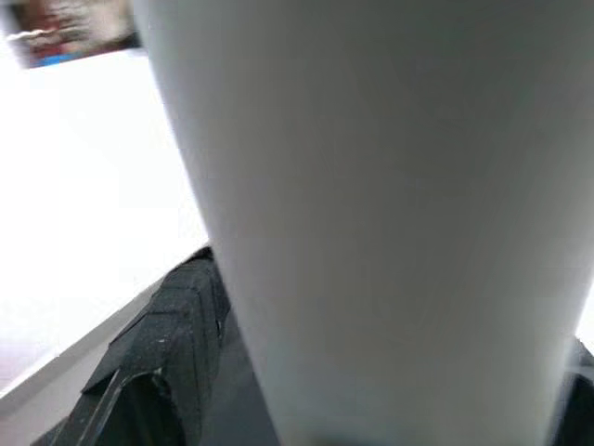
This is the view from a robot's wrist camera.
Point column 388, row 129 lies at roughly 0.04 meters from the camera.
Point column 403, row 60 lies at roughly 0.04 meters from the camera.
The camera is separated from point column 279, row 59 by 0.04 meters.
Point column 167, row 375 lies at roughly 0.06 meters from the camera.
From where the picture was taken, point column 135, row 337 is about 0.06 meters away.
